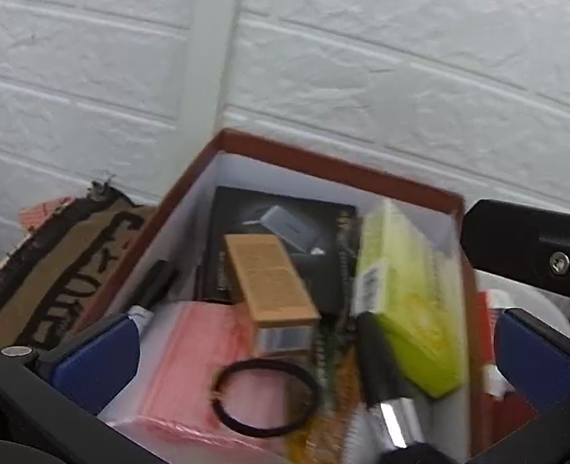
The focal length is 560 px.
Question: Quick one: pixel [108, 69] or pixel [124, 283], which is farther out from the camera?
[A] pixel [108, 69]
[B] pixel [124, 283]
Answer: A

Question: What distance separates pixel [117, 253] from the camera?
[A] 23.2 centimetres
[B] 43.2 centimetres
[C] 80.4 centimetres
Answer: B

Question: How far does pixel [117, 253] sit from pixel [458, 345]?
[A] 27.0 centimetres
[B] 18.0 centimetres
[C] 12.0 centimetres
Answer: A

Question: Which lies at the greater depth: pixel [530, 78] or pixel [458, 345]?
[A] pixel [530, 78]
[B] pixel [458, 345]
Answer: A

Question: I want to know how far pixel [338, 215] is from the camera.
[A] 38.4 centimetres
[B] 24.5 centimetres
Answer: A

Question: How far does the camera sit from pixel [287, 280]?
[A] 19.6 centimetres
[B] 28.5 centimetres
Answer: B

